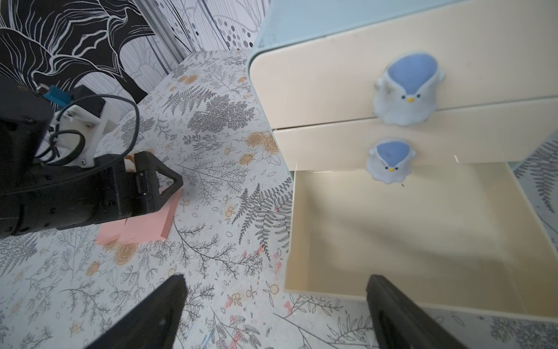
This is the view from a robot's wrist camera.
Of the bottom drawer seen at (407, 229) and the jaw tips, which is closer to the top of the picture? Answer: The bottom drawer seen at (407, 229).
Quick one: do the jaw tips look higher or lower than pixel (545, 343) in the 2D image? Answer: Higher.
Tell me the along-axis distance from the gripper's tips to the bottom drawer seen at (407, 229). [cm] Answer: Approx. 8.3 centimetres.
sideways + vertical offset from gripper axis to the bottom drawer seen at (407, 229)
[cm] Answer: 12.3 centimetres right; 3.9 centimetres down.
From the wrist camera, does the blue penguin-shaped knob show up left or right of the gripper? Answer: Right.
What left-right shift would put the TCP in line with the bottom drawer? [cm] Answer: 12.3 centimetres right.
